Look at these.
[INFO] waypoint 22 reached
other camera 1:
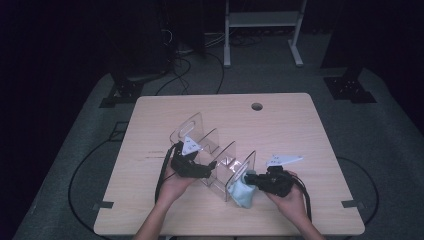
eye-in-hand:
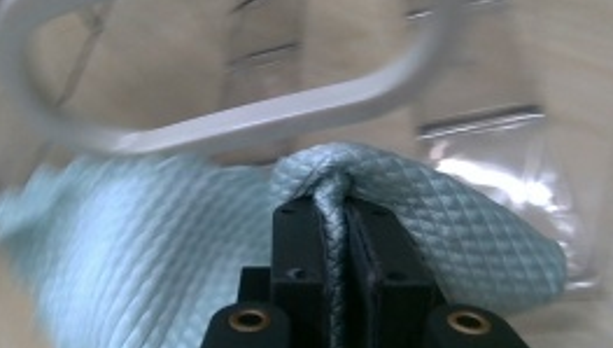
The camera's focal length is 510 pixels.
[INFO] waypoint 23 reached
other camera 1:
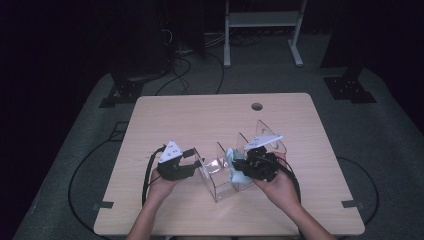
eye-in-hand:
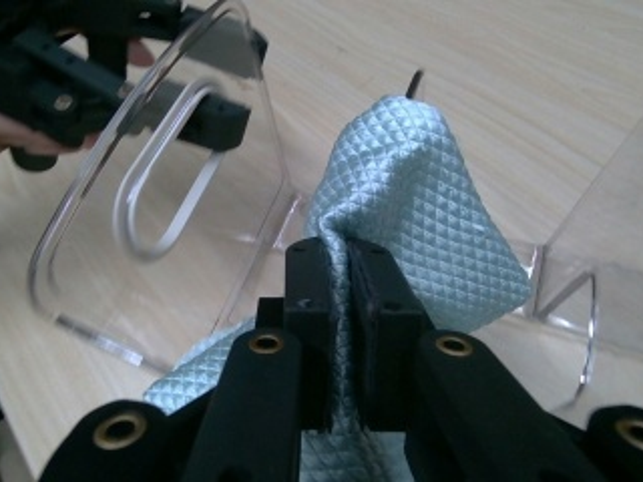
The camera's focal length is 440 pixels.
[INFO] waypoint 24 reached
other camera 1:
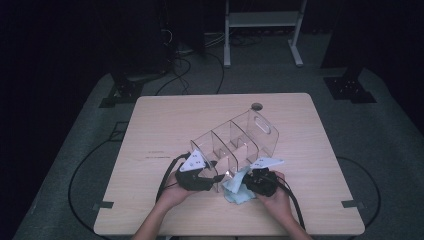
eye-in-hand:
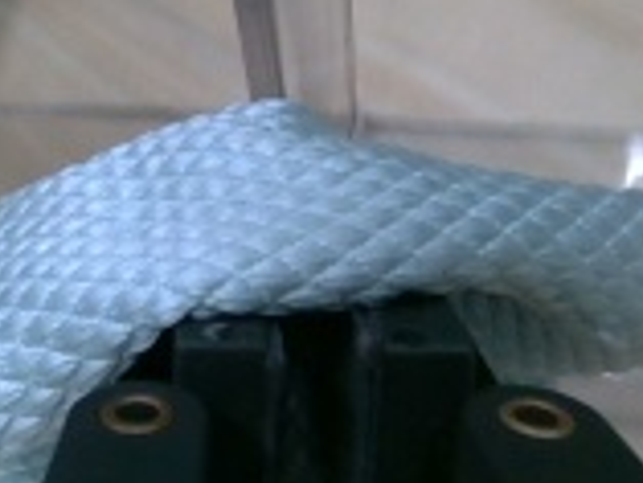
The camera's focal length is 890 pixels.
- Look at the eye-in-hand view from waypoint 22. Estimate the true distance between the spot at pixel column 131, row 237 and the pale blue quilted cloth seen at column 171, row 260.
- 10 mm
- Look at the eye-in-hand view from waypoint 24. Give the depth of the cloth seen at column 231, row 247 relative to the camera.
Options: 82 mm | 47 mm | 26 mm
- 82 mm
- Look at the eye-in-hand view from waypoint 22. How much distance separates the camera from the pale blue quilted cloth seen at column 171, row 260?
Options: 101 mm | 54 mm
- 101 mm
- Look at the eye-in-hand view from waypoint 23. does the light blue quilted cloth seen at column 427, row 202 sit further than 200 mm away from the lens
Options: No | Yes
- No
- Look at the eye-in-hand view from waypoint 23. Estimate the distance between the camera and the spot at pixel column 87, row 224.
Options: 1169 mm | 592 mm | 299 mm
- 299 mm
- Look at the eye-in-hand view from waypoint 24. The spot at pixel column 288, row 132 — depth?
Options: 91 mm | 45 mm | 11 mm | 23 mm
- 91 mm
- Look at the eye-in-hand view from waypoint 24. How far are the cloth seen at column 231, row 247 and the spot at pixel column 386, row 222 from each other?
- 15 mm
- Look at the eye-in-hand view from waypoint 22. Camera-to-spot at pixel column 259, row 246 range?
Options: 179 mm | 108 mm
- 108 mm
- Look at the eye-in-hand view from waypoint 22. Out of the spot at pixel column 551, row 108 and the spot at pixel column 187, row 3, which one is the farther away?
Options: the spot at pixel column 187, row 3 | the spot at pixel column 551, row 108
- the spot at pixel column 187, row 3
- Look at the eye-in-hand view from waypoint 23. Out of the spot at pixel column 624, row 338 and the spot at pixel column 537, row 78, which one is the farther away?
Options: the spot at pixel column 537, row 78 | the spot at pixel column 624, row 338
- the spot at pixel column 537, row 78
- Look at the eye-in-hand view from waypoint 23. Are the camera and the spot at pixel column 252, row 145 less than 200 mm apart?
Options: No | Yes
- No
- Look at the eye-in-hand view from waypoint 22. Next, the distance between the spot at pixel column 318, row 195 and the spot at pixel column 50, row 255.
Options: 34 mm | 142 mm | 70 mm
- 70 mm
